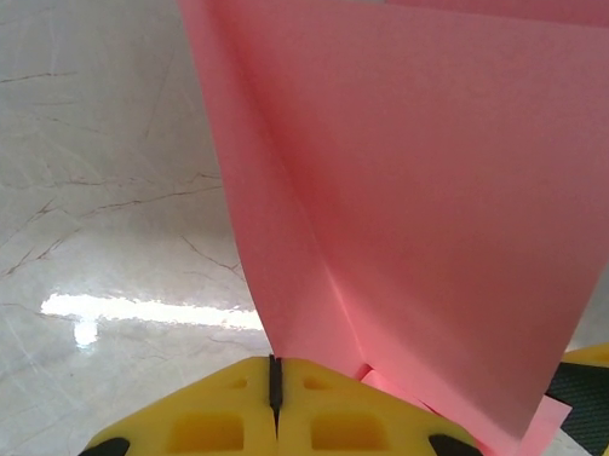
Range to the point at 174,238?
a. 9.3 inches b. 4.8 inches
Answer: b
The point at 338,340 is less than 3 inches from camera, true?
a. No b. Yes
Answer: a
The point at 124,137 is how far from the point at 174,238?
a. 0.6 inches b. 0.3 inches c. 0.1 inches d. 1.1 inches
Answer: d
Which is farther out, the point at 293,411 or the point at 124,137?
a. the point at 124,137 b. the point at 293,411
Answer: a
